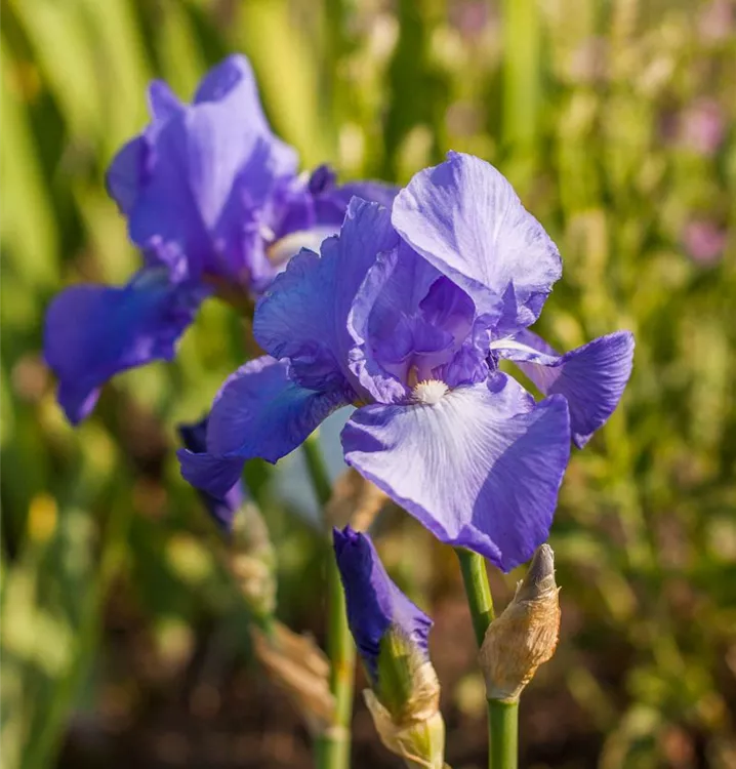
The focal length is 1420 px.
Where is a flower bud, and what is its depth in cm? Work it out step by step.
Pixel: (241, 534)
Opposite edges: (196, 423), (272, 612)
Span in pixels = sqrt((272 - 196)^2 + (612 - 423)^2) = 204 px
True span: about 6.7 cm
Distance = focal length * true span / span in pixels = 1420 * 6.7 / 204 = 46.6 cm
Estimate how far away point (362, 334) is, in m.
0.361
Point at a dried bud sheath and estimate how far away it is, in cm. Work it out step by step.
Pixel: (522, 631)
Opposite edges: (497, 698), (553, 553)
Span in pixels = sqrt((553 - 497)^2 + (698 - 553)^2) = 155 px
True span: about 3.8 cm
Distance = focal length * true span / span in pixels = 1420 * 3.8 / 155 = 34.8 cm
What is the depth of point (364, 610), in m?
0.357
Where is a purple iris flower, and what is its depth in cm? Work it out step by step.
Pixel: (425, 362)
Opposite edges: (256, 337), (622, 390)
Span in pixels = sqrt((622 - 256)^2 + (390 - 337)^2) = 370 px
True span: about 9.5 cm
Distance = focal length * true span / span in pixels = 1420 * 9.5 / 370 = 36.5 cm
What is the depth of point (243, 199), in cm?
46.8
